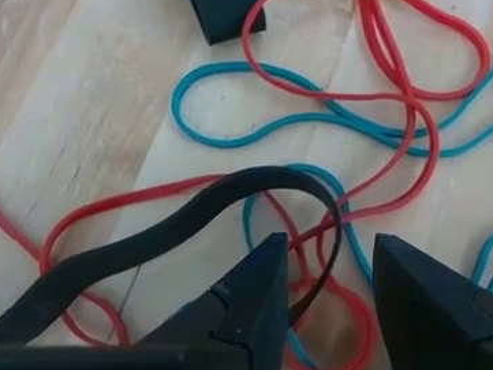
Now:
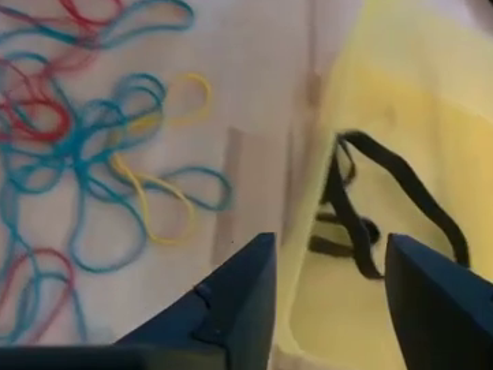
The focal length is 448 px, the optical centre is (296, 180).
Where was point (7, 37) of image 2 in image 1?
[271, 131]
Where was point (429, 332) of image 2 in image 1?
on the gripper
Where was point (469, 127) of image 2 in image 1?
out of view
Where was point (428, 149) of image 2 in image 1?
out of view
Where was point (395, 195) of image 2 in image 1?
out of view
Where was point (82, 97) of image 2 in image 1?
hidden
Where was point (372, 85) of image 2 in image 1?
out of view
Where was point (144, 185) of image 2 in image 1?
out of view
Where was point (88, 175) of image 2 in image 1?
out of view
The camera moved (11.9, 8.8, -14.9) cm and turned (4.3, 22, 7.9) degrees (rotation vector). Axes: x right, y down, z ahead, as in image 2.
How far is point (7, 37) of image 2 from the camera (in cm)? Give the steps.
Same point in image 1: (271, 131)
Lens distortion: small
With the camera's turn undone = (271, 131) rotated by (-4.3, -22, -7.9) degrees = (81, 179)
Disparity in y = 179 - 37 = 142 px
Pixels from centre = 179 - 180 = -1 px
Depth = (focal length * move down - pixels from centre * move ahead) / disparity = (448 * 8.8 - (-1) * (-14.9)) / 142 = (3942.4 - 14.9) / 142 = 3927.5 / 142 = 27.7 cm
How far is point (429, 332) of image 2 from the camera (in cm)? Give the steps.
Same point in image 1: it moves with the camera, so can't triangulate
Depth by eye: about 8.2 cm
